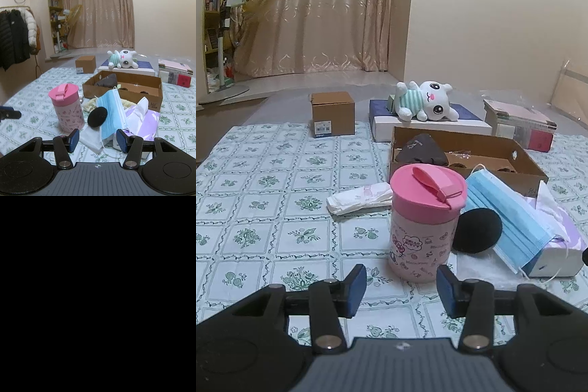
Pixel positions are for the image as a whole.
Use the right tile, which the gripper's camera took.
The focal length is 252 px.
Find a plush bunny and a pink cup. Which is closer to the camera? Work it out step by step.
Plush bunny: at (426, 101), depth ≈ 66.0 cm
Pink cup: at (426, 227), depth ≈ 27.8 cm
Comparison: 27.8 < 66.0
Answer: pink cup
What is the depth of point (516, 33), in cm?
129.1
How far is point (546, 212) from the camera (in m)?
0.37
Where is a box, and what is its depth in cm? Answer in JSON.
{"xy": [526, 165], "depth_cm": 56.4}
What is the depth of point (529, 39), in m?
1.32
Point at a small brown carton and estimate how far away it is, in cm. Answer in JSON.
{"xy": [333, 113], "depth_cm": 65.8}
